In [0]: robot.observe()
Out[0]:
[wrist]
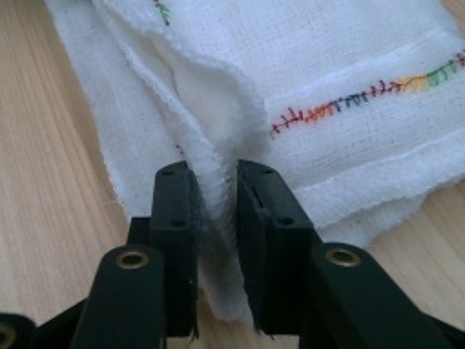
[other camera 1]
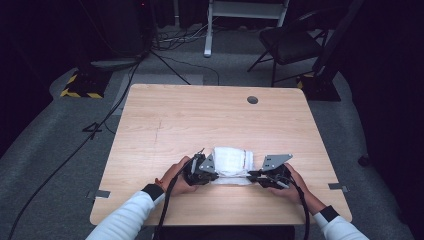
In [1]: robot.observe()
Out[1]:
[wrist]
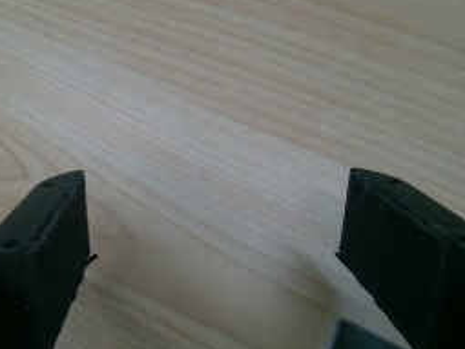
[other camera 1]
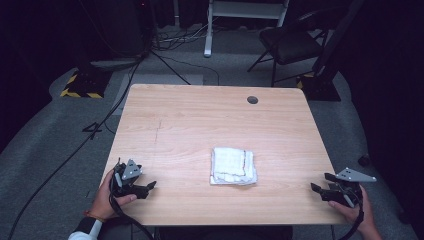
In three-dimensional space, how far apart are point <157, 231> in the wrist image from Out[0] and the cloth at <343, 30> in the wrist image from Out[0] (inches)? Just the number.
3.7

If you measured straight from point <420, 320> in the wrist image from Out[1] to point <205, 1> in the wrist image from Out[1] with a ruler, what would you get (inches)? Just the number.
5.8

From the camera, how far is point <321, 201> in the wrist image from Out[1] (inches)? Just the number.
5.2

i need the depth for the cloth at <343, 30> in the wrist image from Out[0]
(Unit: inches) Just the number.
5.1

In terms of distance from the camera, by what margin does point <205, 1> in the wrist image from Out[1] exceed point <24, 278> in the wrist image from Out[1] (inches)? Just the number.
4.4

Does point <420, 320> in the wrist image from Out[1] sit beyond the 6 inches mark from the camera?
No.

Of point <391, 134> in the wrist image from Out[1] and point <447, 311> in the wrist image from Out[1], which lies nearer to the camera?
point <447, 311> in the wrist image from Out[1]

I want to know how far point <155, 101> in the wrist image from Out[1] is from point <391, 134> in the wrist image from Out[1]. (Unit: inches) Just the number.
3.3

